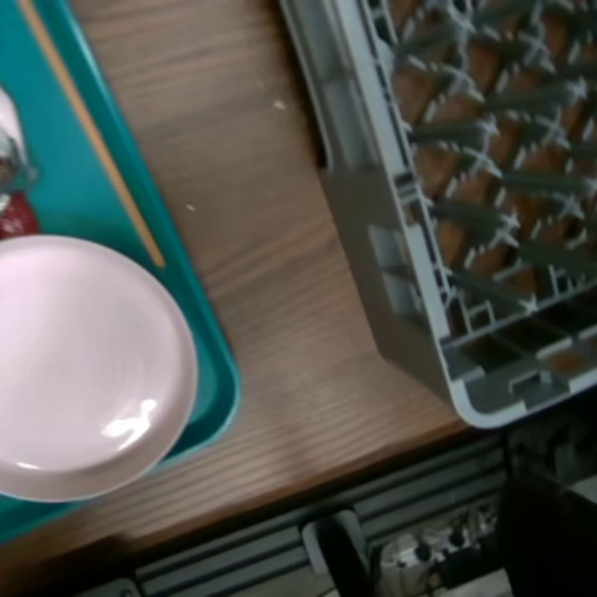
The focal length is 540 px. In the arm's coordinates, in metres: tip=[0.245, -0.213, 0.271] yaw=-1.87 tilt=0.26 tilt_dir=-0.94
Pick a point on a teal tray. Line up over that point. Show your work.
Teal tray: at (73, 198)
Spot straight below the gripper: (177, 253)
Error right in the picture ≈ -0.064 m
Error up in the picture ≈ 0.035 m
Picture right, in the arm's axes = (cos(yaw), sin(yaw)) = (cos(-1.87), sin(-1.87)) = (-0.295, -0.956)
Picture up, in the arm's axes = (-sin(yaw), cos(yaw)) = (0.956, -0.295)
Move = error right × picture right + error up × picture up = -0.064 × (-0.295, -0.956) + 0.035 × (0.956, -0.295) = (0.052, 0.051) m
New position = tip + move = (0.245, -0.213) + (0.052, 0.051) = (0.297, -0.162) m
Length of the move = √(0.052² + 0.051²) = 0.073 m
Lined up before moving (within 0.02 m)? 0.073 ≥ 0.02, so no
